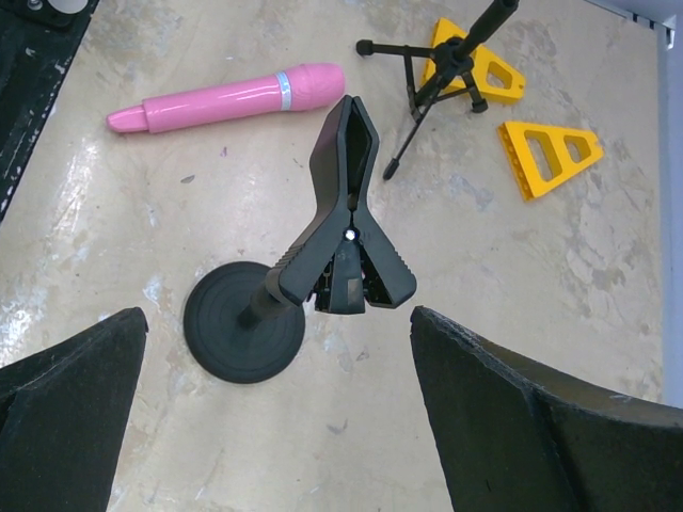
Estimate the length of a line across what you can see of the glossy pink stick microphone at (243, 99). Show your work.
Physical size ≈ 23.4 cm
Edge pixels: (109, 126), (344, 79)
Size in the image = √((344 - 109)² + (126 - 79)²) = 240 px
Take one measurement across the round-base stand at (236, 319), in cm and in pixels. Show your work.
Physical size ≈ 10.9 cm
Edge pixels: (203, 277), (279, 372)
Size in the image = √((279 - 203)² + (372 - 277)²) = 122 px
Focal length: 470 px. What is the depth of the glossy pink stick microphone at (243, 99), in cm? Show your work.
Distance = focal length · physical size / size in the image = 470 · 23.4 / 240 = 45.8 cm
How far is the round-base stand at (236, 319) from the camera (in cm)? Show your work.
Distance = focal length · physical size / size in the image = 470 · 10.9 / 122 = 42.0 cm
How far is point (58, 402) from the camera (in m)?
0.09
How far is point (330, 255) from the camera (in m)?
0.16
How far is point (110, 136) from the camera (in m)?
0.44
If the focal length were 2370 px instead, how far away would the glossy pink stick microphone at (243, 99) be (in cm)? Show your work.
Distance = focal length · physical size / size in the image = 2370 · 23.4 / 240 = 231.1 cm
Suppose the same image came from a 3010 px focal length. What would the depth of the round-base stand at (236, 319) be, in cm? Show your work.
Distance = focal length · physical size / size in the image = 3010 · 10.9 / 122 = 268.9 cm
